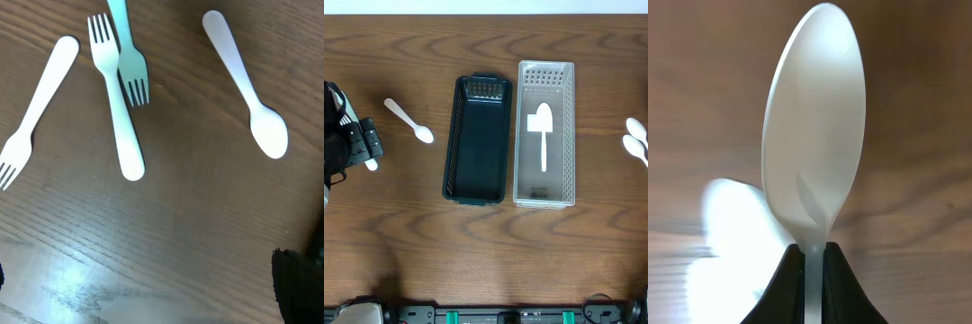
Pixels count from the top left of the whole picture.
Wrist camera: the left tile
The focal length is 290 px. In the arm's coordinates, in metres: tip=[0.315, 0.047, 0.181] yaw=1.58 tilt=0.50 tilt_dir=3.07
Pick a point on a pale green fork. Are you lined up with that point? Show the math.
Pale green fork: pixel (130, 54)
Spot straight below the gripper: (124, 204)
Offset right in the picture ≈ 0.005 m
Offset up in the picture ≈ 0.146 m
Picture right, in the arm's axes = (cos(yaw), sin(yaw)) = (cos(1.58), sin(1.58)) = (-0.009, 1.000)
Picture up, in the arm's axes = (-sin(yaw), cos(yaw)) = (-1.000, -0.009)
Move = offset right × picture right + offset up × picture up = 0.005 × (-0.009, 1.000) + 0.146 × (-1.000, -0.009) = (-0.146, 0.004) m
New position = tip + move = (0.315, 0.047) + (-0.146, 0.004) = (0.169, 0.051) m
Distance to move = √((-0.146)² + 0.004²) = 0.146 m
Lined up (within 0.02 m)? 0.146 ≥ 0.02, so no
